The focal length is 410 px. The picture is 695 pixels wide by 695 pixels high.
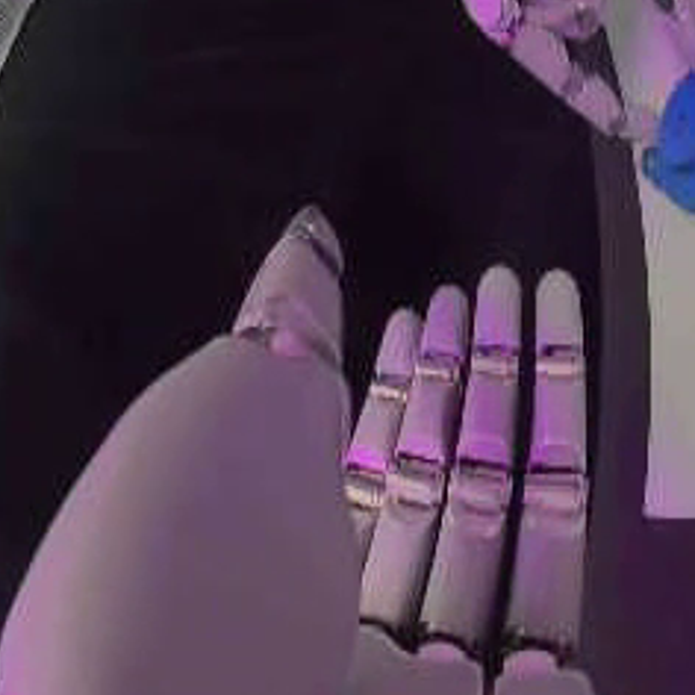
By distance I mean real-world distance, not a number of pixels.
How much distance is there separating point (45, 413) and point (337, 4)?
35.07 inches

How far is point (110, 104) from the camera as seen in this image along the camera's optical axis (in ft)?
2.492

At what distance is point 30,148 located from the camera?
759 millimetres

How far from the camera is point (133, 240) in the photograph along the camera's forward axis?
2.121 feet

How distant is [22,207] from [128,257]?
1.277ft

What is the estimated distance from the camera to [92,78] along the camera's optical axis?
2.622ft

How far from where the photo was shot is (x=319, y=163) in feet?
2.121

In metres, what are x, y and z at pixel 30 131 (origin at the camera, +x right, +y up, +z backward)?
(-0.811, 0.489, -0.780)

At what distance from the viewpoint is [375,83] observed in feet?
2.254

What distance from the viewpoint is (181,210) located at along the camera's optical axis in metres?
0.654

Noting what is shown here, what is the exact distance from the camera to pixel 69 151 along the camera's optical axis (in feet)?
2.407

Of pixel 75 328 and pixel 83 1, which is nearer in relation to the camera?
pixel 75 328

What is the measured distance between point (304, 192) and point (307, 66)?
25.0 cm

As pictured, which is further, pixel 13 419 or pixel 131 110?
pixel 131 110

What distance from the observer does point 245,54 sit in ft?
2.453

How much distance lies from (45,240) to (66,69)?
0.499 m

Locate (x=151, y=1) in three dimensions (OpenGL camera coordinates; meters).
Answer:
(-0.501, 0.788, -0.864)

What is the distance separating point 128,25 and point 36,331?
2.392ft

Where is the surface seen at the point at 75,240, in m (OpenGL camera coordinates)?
(-0.533, 0.184, -0.661)

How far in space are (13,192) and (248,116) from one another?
62.5 cm

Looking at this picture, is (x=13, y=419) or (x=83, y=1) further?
(x=83, y=1)
